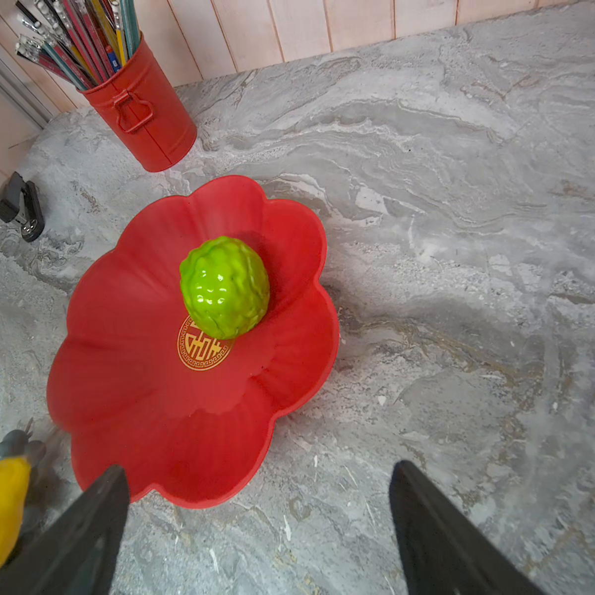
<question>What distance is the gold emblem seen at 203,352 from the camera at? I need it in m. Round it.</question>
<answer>0.29 m</answer>
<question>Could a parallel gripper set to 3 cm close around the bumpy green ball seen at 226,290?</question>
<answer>no</answer>
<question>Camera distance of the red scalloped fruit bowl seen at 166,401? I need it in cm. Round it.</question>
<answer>29 cm</answer>
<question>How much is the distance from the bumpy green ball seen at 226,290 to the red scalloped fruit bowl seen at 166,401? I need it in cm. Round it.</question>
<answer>12 cm</answer>
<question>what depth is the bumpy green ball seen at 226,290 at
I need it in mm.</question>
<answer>237 mm</answer>
